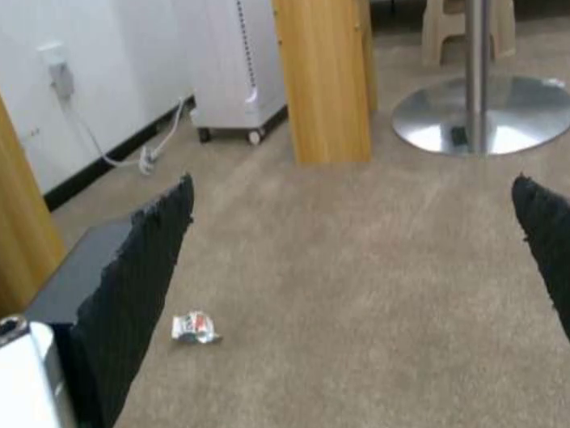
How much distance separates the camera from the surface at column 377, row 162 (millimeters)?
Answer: 1134 millimeters, roughly.
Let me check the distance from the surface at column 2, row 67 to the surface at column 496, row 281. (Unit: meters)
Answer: About 1.462 meters.
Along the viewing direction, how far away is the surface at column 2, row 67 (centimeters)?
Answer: Its depth is about 128.9 centimeters.
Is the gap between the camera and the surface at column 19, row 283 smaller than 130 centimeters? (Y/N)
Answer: Y
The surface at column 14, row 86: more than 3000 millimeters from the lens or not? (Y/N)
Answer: N
